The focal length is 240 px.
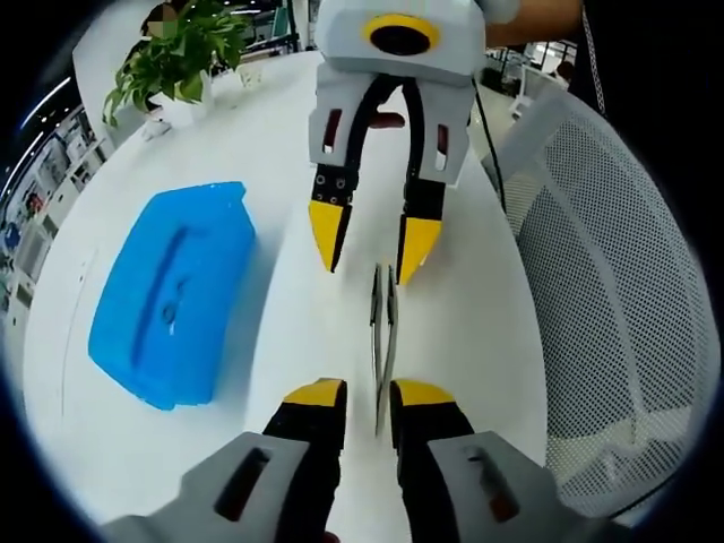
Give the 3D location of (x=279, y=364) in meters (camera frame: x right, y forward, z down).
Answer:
(-0.058, 0.142, 0.062)

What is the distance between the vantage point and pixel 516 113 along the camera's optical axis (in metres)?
1.37

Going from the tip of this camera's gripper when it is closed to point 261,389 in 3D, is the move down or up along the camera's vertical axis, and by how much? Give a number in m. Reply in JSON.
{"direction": "down", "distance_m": 0.019}

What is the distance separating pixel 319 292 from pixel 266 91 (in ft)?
1.99

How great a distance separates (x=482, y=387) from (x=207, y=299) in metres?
0.19

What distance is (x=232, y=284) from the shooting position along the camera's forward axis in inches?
6.37

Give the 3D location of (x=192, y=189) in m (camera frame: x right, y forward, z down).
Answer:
(-0.149, 0.155, -0.070)

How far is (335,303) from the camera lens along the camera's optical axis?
16.7 centimetres

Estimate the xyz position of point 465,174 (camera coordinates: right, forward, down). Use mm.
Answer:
(118, 254, -117)

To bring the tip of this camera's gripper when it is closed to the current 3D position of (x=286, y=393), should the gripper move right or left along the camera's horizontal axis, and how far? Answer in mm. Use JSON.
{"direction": "left", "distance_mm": 55}

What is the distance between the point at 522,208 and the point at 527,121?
11.5 centimetres

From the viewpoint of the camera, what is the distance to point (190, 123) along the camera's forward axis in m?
0.38

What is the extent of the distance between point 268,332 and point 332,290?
5.5cm

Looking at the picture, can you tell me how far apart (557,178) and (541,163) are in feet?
0.10

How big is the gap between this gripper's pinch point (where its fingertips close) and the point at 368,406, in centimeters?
3.0

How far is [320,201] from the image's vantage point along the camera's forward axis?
0.13 m

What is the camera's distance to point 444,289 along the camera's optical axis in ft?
0.58

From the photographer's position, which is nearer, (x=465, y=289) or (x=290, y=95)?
(x=465, y=289)

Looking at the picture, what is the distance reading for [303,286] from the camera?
0.567ft

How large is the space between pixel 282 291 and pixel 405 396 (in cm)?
11.9

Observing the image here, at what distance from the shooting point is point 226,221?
18.3 cm

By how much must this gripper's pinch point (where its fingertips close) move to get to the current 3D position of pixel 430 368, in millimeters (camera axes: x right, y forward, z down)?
(38, 29, 5)

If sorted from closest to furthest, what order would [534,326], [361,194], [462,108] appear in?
[462,108] → [534,326] → [361,194]

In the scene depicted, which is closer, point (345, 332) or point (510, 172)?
point (345, 332)

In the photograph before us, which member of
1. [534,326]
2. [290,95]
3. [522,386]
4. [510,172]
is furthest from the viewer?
[290,95]

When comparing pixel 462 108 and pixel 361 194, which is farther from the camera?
pixel 361 194

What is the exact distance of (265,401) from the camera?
0.13 meters
